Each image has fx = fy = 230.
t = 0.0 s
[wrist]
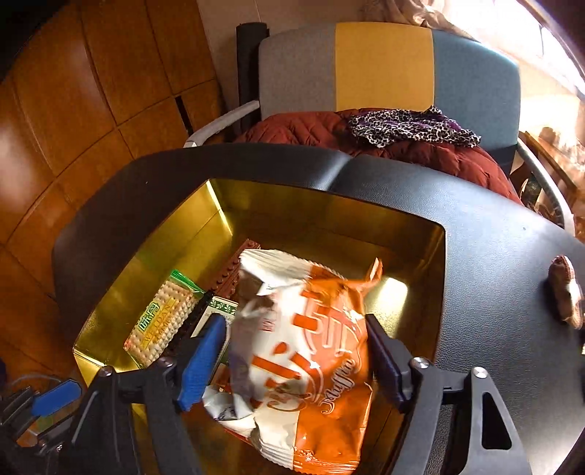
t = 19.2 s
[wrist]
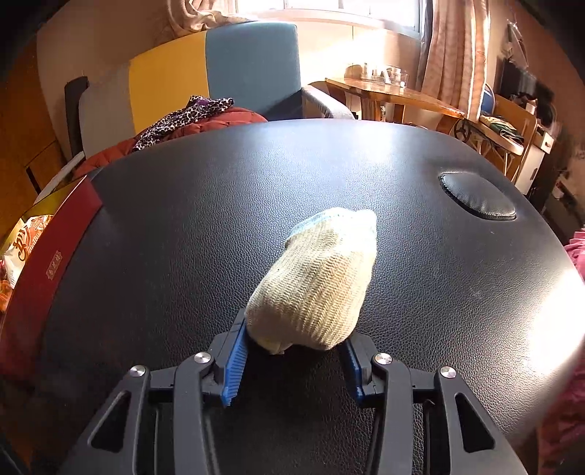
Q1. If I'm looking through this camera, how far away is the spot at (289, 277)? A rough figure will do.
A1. 9 centimetres

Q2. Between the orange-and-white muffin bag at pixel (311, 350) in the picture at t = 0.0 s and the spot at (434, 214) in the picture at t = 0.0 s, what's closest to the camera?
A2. the orange-and-white muffin bag at pixel (311, 350) in the picture at t = 0.0 s

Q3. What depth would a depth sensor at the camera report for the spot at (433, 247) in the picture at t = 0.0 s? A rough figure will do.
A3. 18 centimetres

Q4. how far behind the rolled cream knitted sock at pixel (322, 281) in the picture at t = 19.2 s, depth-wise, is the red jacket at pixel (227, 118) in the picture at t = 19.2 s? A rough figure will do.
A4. 43 centimetres

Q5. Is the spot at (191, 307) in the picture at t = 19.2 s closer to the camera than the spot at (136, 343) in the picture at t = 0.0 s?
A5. yep

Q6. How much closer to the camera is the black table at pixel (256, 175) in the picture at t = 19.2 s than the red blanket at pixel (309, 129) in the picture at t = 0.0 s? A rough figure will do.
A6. 40 centimetres

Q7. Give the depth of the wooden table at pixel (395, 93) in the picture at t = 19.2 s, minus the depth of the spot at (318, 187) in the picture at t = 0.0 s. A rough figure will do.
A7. 31 centimetres

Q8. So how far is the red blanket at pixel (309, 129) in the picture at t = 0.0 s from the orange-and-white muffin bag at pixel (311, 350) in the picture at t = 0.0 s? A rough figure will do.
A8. 72 centimetres

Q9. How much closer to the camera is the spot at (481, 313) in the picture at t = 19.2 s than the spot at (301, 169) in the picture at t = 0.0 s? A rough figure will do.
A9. 23 centimetres

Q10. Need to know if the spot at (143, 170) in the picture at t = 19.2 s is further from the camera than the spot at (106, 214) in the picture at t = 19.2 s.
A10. yep

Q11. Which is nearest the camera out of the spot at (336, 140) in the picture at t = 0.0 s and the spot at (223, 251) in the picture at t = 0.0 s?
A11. the spot at (223, 251) in the picture at t = 0.0 s

